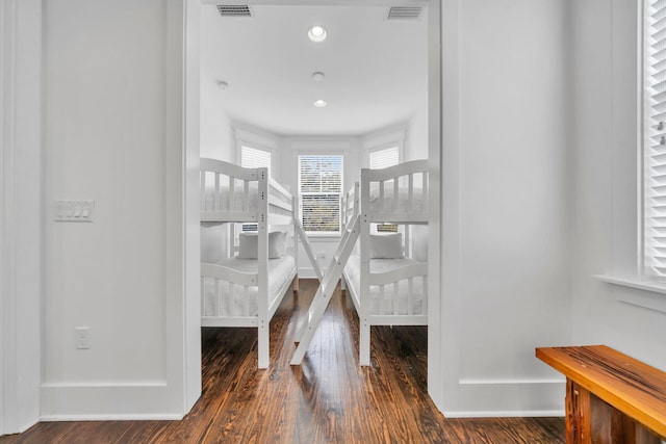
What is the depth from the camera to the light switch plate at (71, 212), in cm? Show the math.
Edge pixels: (54, 211), (94, 211)
Physical size parallel to the image plane ≈ 20.0 cm
Size in the image = 94 - 54 = 40 px
Focal length ≈ 310 px
Distance from the camera = focal length × physical size / size in the image = 310 × 20.0 / 40 = 155.0 cm
